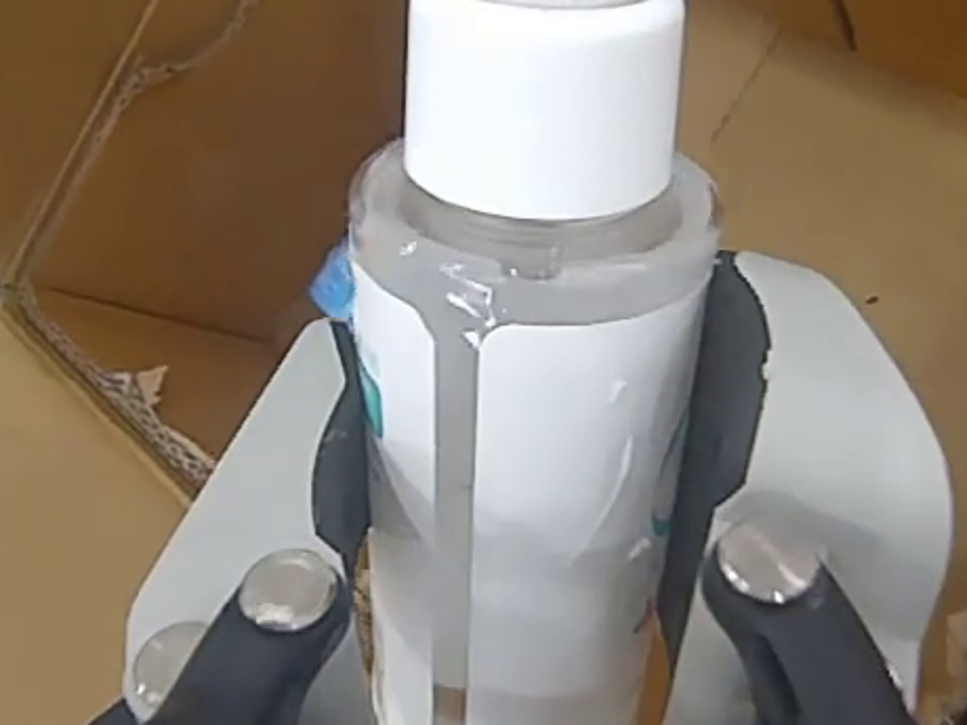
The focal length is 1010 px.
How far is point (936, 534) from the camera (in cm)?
9.4
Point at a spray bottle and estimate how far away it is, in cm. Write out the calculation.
Pixel: (535, 242)
Edges: (352, 232), (717, 232)
Apparent span = 717 - 352 = 365 px
Physical span ≈ 3.8 cm
Distance = focal length · physical span / apparent span = 1010 · 3.8 / 365 = 10.5 cm
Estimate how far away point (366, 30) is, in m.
0.38
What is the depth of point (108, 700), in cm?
23.5
